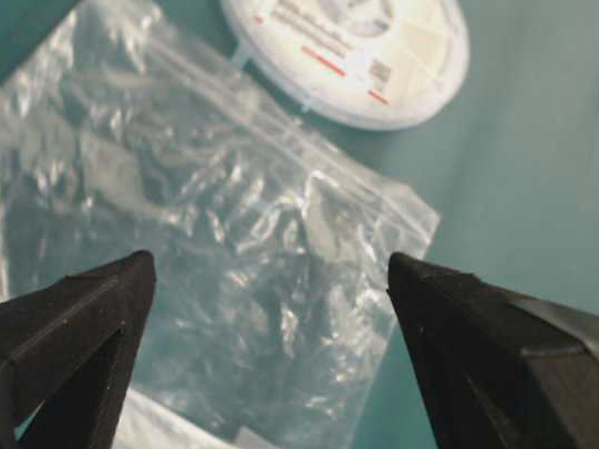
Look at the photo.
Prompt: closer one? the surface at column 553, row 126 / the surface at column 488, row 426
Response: The surface at column 488, row 426

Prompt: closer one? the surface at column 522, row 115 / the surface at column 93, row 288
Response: The surface at column 93, row 288

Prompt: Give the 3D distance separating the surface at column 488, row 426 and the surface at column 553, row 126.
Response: 15.8 inches

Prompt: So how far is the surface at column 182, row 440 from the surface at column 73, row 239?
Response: 3.7 inches

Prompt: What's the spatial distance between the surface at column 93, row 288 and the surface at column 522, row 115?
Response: 15.8 inches

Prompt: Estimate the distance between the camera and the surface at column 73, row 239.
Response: 11.6 inches

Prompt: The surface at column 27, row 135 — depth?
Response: 12.0 inches

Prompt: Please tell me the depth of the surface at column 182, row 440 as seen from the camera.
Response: 11.2 inches

